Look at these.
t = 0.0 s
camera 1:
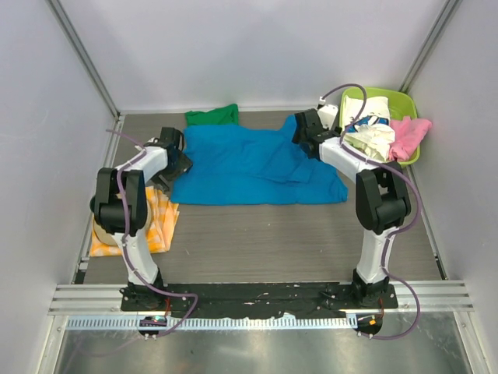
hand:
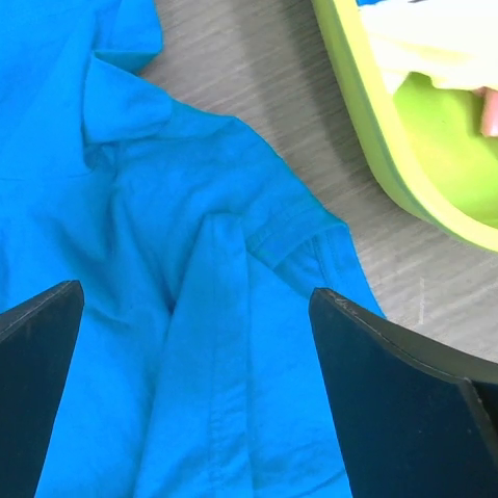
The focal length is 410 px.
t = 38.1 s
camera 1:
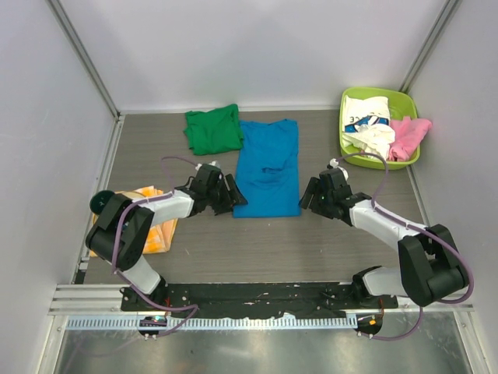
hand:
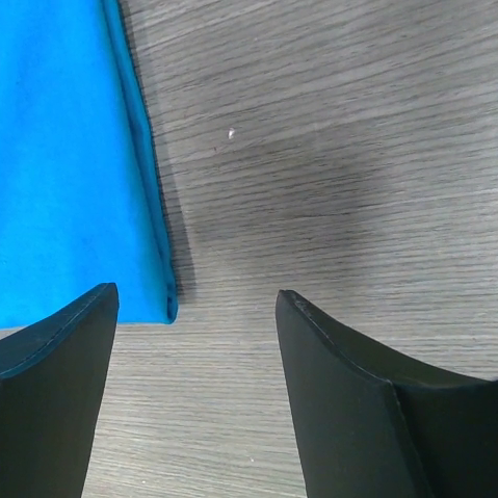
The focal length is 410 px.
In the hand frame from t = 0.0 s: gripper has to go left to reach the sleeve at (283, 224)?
no

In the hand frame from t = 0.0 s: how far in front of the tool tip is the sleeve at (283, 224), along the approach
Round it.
About 8 centimeters, forward only.

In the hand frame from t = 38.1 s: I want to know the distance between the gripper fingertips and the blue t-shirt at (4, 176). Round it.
10 centimeters in a straight line.

